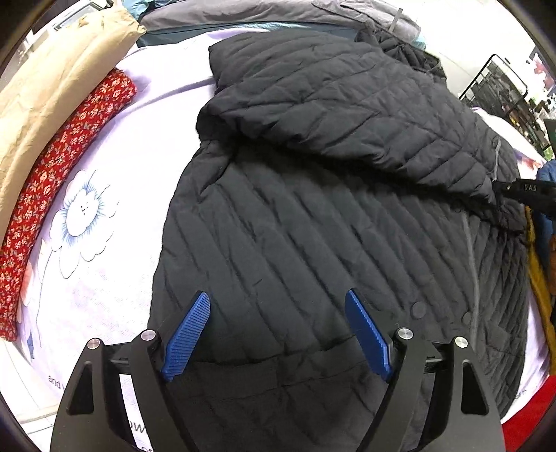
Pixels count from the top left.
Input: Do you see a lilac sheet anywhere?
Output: Yes
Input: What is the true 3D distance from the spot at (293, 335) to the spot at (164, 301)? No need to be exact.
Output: Just about 97 mm.
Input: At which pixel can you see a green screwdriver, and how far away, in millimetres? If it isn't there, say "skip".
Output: skip
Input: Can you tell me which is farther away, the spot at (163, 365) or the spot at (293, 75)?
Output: That's the spot at (293, 75).
